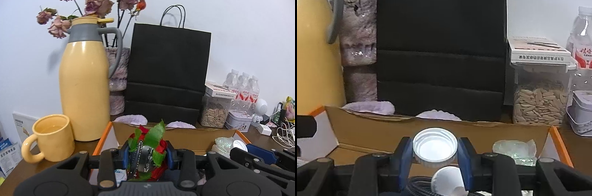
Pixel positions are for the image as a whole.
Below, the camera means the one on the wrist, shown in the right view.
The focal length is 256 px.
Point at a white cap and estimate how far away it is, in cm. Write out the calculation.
Position in the image: (435, 147)
Opposite edges: (435, 127), (435, 168)
Apparent size = 168 - 127 = 41 px
Actual size ≈ 2.3 cm
Distance from the camera = focal length × actual size / apparent size = 256 × 2.3 / 41 = 14.4 cm
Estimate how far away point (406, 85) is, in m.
0.50
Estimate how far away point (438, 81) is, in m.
0.48
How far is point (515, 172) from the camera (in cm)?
8.1
